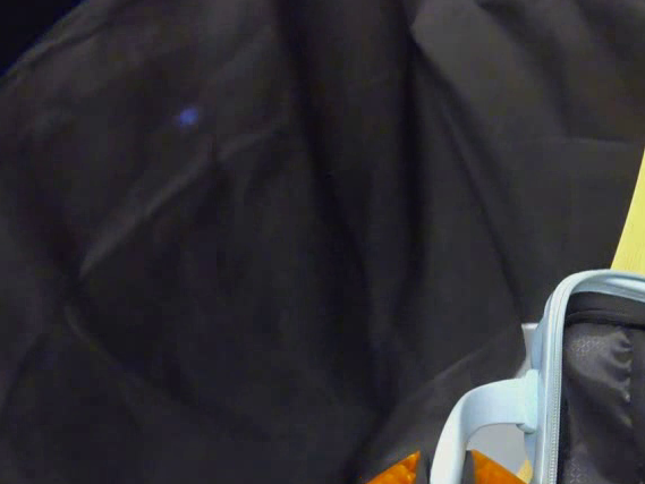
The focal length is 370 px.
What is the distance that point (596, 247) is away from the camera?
68.1 cm

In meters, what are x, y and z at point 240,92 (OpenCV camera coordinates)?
(-0.106, -0.192, 0.376)

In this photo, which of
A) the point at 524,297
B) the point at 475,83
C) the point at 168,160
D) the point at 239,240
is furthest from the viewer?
the point at 524,297

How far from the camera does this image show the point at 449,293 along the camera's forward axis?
735 mm

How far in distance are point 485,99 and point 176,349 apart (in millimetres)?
697

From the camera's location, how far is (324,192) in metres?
0.512

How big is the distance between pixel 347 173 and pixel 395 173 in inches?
4.23

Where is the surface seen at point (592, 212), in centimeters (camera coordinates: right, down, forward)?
(57.4, -10.4, 63.8)

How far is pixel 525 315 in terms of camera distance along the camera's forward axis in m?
0.954

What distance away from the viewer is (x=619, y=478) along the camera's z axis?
111mm

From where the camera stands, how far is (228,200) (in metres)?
0.404

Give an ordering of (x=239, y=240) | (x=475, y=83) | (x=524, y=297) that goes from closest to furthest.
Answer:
(x=239, y=240)
(x=475, y=83)
(x=524, y=297)

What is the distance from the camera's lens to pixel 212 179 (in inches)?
15.00

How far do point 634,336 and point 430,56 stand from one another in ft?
2.151

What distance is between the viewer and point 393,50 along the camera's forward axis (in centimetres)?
54.3

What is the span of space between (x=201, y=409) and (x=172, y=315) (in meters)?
0.157

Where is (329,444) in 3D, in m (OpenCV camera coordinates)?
(-0.015, 0.424, 0.591)

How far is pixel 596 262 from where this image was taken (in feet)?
2.313

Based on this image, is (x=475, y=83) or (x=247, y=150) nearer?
(x=247, y=150)

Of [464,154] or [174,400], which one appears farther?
[464,154]

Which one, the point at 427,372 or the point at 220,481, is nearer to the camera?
the point at 220,481

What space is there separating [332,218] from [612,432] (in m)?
0.458

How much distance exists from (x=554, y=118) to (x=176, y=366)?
0.772 m
